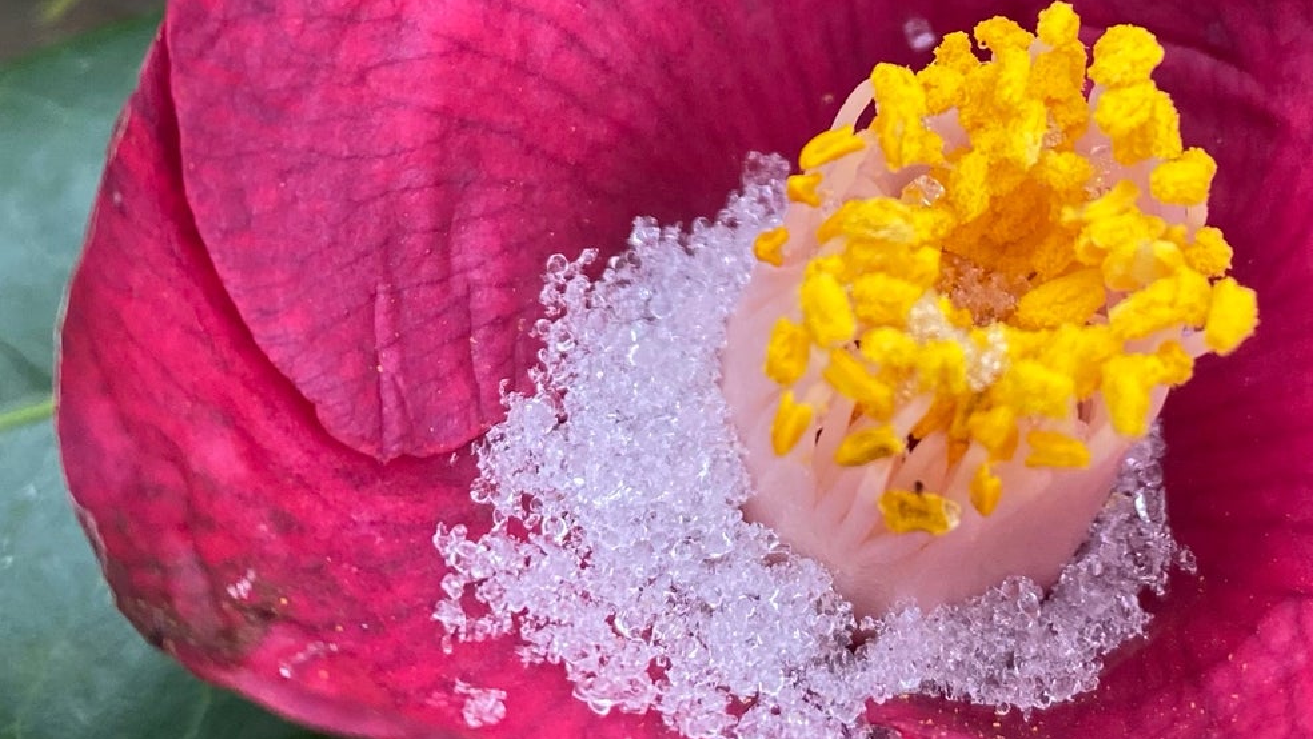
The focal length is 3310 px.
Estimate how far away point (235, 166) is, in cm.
12.5
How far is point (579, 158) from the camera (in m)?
0.14
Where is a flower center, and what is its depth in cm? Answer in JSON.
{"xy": [978, 311], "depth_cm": 14.1}
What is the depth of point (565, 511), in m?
0.13
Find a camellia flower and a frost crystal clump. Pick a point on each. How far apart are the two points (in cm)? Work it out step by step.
Camellia flower: at (909, 212), depth ≈ 13.6 cm
Frost crystal clump: at (721, 578), depth ≈ 13.6 cm
Difference in the image plane ≈ 1.7 cm
Depth difference = 13.6 − 13.6 = 0.0 cm
Straight-line distance = √(difference in the image plane² + depth difference²) = √(1.7² + 0.0²) = 1.7 cm
